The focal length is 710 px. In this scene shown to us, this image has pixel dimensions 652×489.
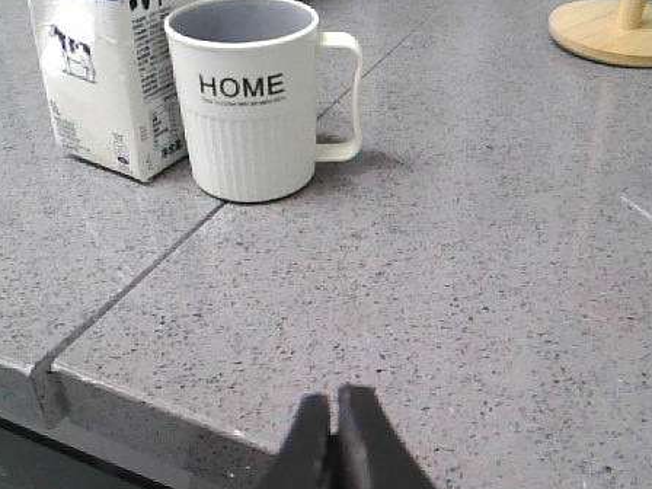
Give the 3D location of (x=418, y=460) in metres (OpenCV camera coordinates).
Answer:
(0.035, 0.082, 0.271)

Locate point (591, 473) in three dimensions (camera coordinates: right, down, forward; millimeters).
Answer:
(98, 85, 265)

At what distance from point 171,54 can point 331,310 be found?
0.181m

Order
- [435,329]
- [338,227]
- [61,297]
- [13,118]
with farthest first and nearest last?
[13,118] → [338,227] → [61,297] → [435,329]

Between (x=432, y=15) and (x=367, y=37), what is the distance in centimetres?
8.3

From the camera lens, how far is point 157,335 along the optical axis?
1.082ft

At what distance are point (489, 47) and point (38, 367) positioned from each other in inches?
17.77

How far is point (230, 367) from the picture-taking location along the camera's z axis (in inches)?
12.27

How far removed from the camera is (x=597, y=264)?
14.43 inches

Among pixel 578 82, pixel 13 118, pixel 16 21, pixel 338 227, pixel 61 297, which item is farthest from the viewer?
pixel 16 21

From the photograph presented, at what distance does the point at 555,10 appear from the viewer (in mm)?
639

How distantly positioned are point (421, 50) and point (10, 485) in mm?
446

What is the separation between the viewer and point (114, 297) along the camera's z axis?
0.352 metres

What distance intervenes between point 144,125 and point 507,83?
28.2cm

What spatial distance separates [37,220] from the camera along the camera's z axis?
408mm

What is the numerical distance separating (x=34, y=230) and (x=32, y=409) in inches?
4.45

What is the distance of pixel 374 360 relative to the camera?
31.4 centimetres

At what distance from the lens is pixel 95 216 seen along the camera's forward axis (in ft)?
1.345

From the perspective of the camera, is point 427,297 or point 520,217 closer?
point 427,297

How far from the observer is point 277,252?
380 mm

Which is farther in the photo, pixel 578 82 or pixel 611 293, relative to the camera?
pixel 578 82

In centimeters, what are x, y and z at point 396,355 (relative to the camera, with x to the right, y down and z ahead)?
(3.1, 4.9, 31.6)

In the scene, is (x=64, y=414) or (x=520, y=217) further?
(x=520, y=217)
